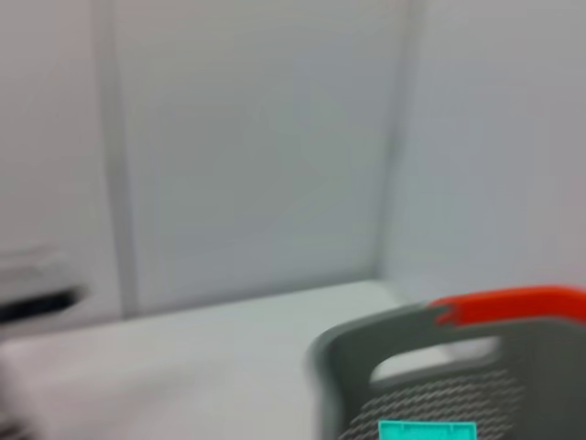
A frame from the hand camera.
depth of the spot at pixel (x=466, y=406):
471 mm
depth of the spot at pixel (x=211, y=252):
767 mm
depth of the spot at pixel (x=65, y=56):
623 mm
